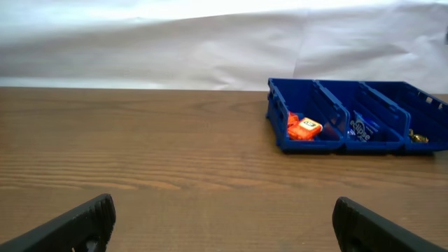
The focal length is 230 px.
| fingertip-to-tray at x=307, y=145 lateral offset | right: 13.0 centimetres |
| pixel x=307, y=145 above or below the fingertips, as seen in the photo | above |
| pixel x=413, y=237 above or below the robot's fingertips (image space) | below |
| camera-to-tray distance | 37.6 centimetres |
